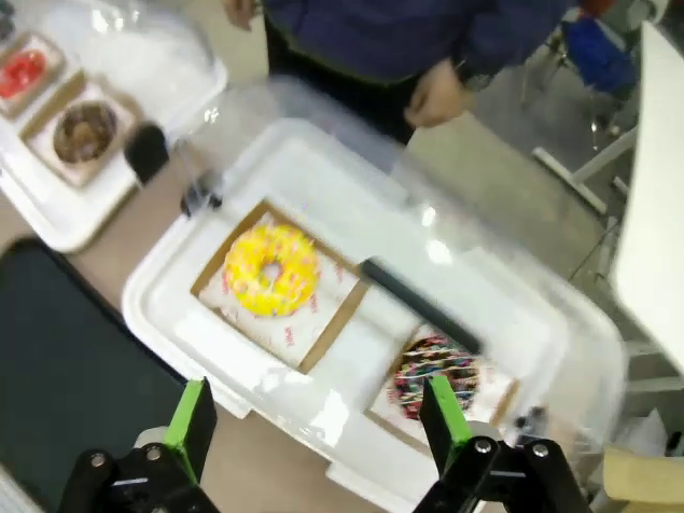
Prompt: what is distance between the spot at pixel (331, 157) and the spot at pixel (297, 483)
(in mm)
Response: roughly 368 millimeters

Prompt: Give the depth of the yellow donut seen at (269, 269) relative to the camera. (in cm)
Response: roughly 39.5 centimeters

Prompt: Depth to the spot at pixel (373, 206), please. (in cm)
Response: roughly 44.8 centimeters

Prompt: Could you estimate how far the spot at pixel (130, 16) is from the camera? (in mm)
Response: roughly 443 millimeters

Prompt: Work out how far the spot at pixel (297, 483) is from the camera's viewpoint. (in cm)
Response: roughly 36.1 centimeters

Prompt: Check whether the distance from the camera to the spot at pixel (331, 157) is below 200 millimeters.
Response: no

